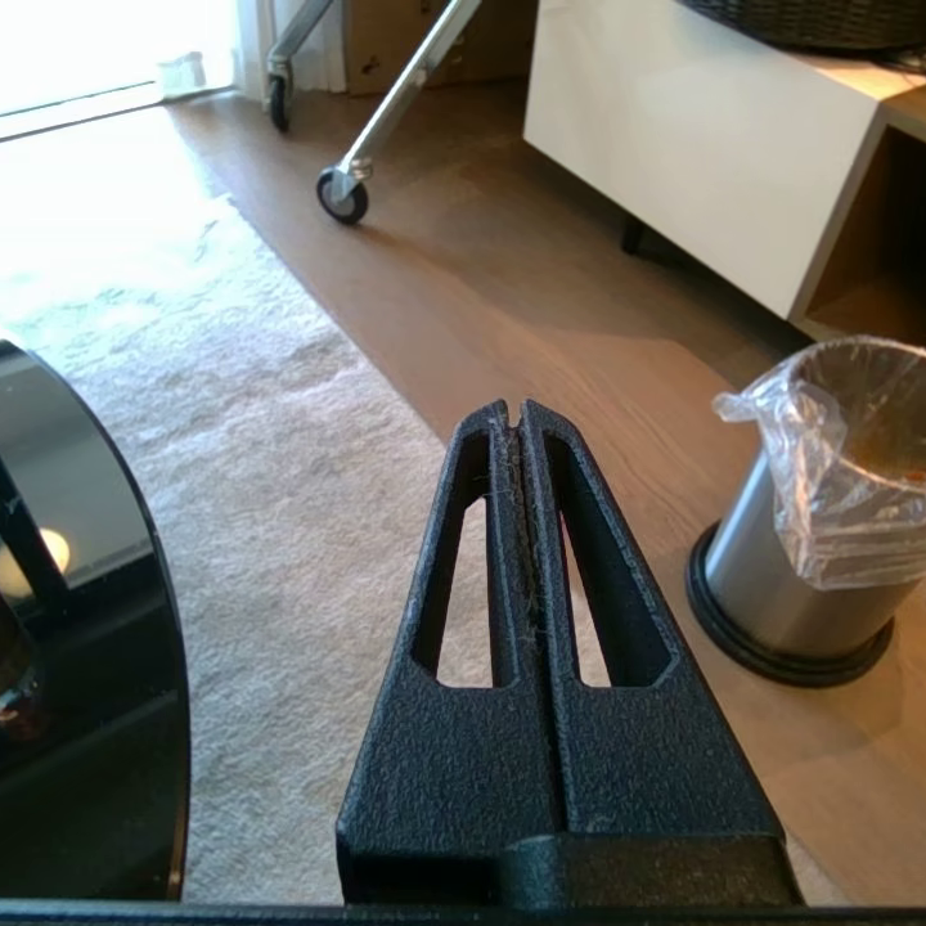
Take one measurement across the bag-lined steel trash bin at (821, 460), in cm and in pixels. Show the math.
Actual span ~ 21.6 cm
Edge pixels: (756, 381), (920, 580)
Span in the image = sqrt((920 - 756)**2 + (580 - 381)**2) = 258 px
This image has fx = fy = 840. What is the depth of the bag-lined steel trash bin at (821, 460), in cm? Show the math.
Depth = focal length * actual span / span in the image = 840 * 21.6 / 258 = 70.3 cm
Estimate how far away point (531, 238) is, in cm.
146.2
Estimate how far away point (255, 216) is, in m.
1.481
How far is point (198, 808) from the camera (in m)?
0.785
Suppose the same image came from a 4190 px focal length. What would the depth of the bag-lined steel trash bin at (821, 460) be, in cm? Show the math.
Depth = focal length * actual span / span in the image = 4190 * 21.6 / 258 = 350.8 cm
